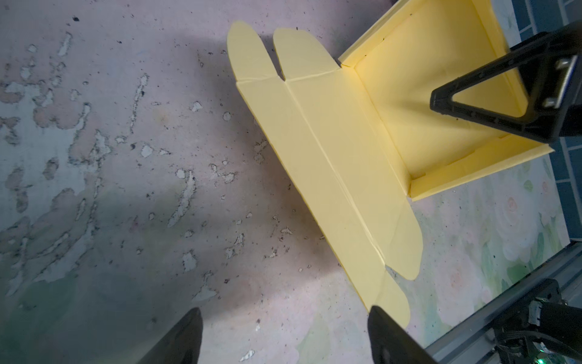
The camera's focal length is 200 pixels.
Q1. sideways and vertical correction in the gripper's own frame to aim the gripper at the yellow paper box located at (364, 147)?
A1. It's 8 centimetres right and 4 centimetres up in the gripper's frame.

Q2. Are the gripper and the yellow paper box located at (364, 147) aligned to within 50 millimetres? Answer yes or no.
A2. no

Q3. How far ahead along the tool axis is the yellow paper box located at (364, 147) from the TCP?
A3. Around 13 centimetres forward.

